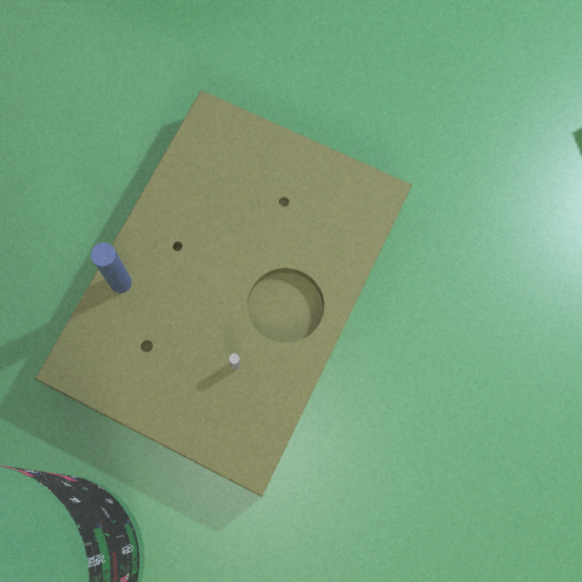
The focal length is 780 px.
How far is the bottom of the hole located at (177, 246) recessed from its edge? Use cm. 0.8 centimeters
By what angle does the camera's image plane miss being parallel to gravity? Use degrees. 75°
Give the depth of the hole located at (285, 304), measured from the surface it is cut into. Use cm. 0.7 centimeters
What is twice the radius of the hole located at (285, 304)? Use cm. 3.3 centimeters
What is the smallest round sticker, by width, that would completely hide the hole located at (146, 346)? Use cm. 0.5 centimeters
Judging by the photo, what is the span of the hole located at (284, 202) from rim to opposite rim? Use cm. 0.5 centimeters
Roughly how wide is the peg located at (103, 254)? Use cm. 0.9 centimeters
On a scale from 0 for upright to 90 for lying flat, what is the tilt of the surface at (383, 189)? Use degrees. 90°
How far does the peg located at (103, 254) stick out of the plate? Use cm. 3.9 centimeters
